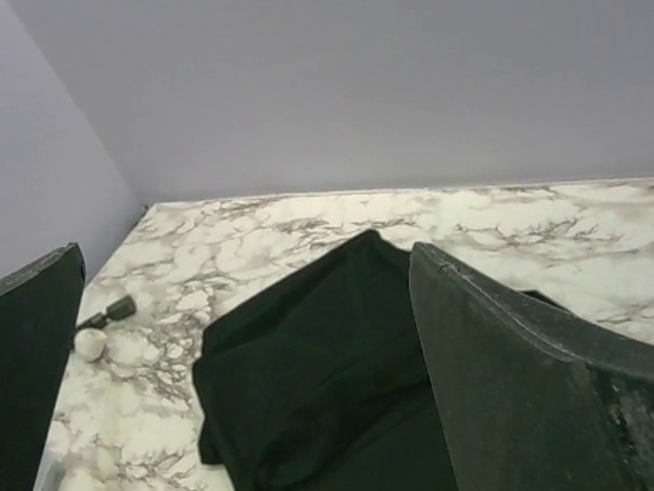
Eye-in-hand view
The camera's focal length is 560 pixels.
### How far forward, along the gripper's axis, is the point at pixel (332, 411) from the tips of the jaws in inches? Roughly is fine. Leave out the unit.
4

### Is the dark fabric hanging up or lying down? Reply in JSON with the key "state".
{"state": "lying down"}

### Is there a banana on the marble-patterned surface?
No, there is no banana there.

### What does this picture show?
A dark cloth lies on a white marble-patterned surface between two dark gripper fingers, with a few small objects off to the left and plain pale walls behind.

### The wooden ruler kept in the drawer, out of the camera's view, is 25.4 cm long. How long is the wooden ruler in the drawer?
25.4 cm

